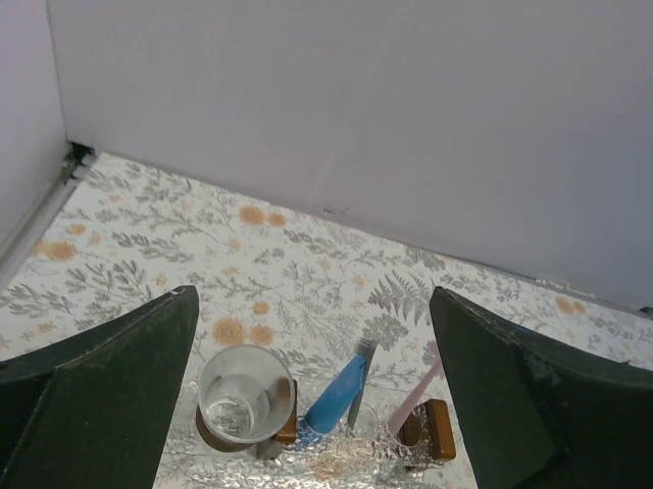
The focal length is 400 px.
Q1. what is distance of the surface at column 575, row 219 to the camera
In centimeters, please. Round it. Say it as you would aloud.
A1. Sixty-nine centimetres

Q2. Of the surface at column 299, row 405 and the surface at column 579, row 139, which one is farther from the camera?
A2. The surface at column 579, row 139

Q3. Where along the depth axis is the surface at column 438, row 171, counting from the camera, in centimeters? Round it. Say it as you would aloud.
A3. Sixty-two centimetres

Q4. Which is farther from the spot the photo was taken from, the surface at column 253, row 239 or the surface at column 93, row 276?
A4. The surface at column 253, row 239

